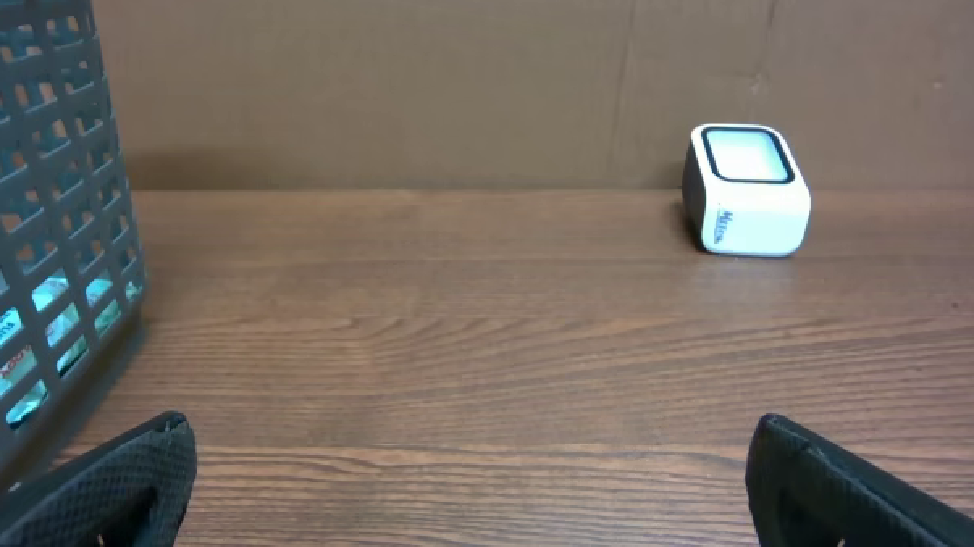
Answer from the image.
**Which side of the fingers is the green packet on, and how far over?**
Left: 22.5 cm.

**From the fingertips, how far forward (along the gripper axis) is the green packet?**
17.5 cm.

